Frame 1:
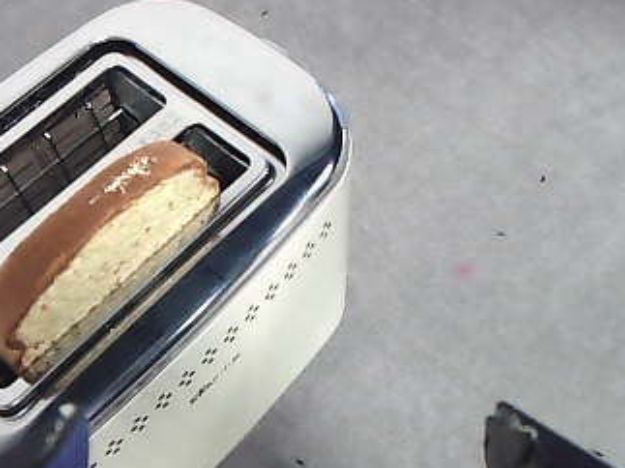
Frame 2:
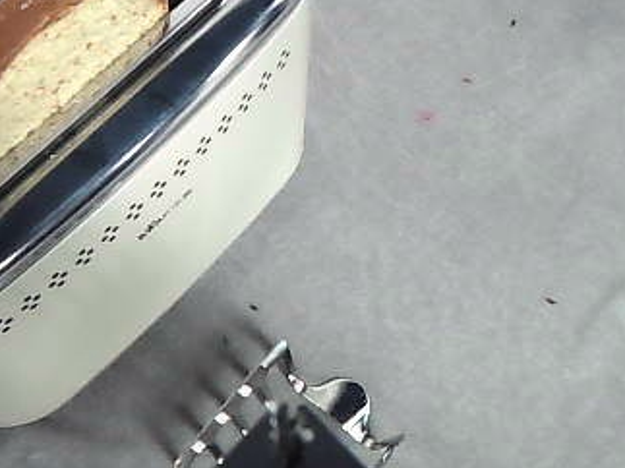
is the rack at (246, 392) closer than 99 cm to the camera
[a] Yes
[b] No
[a] Yes
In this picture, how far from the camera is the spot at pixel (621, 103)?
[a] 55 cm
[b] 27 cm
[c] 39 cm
[a] 55 cm
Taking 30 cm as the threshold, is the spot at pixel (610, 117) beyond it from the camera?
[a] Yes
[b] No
[a] Yes
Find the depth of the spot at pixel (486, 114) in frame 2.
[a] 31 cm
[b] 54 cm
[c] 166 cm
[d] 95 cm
[b] 54 cm
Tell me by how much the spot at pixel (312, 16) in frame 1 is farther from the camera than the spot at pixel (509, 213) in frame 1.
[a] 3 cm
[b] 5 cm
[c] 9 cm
[c] 9 cm
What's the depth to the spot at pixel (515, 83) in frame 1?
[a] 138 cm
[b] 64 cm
[b] 64 cm
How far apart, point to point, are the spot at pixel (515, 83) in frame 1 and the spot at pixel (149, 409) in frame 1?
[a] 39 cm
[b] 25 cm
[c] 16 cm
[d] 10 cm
[a] 39 cm
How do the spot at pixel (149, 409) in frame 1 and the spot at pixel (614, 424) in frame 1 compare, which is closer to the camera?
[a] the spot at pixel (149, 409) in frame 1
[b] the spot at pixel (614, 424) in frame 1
[a] the spot at pixel (149, 409) in frame 1
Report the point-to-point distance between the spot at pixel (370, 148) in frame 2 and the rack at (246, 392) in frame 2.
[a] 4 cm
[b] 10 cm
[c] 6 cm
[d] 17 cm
[d] 17 cm
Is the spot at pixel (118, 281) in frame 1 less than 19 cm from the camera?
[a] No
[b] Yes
[a] No
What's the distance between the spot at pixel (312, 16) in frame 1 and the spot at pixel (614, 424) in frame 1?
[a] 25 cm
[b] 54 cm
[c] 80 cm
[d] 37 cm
[d] 37 cm
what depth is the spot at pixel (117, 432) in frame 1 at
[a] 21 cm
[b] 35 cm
[b] 35 cm
